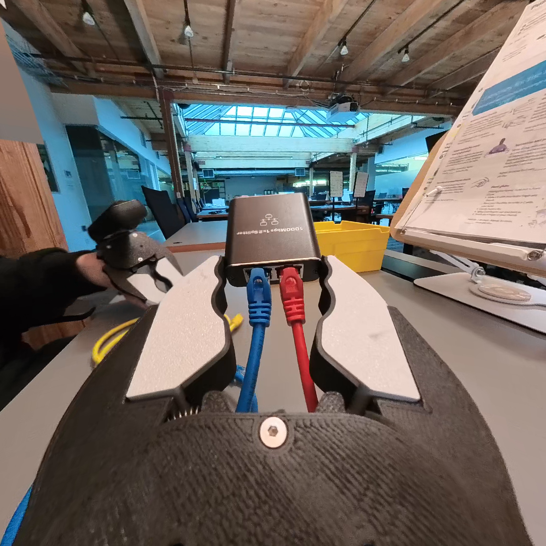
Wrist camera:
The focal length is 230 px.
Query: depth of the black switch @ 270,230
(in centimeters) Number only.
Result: 13.2
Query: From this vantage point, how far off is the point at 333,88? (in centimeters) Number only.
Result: 494.9
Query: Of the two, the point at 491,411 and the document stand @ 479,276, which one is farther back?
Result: document stand @ 479,276
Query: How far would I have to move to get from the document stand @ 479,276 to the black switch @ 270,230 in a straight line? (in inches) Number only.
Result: 20.1
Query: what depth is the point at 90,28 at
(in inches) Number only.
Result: 133.1
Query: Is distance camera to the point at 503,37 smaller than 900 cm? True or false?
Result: True
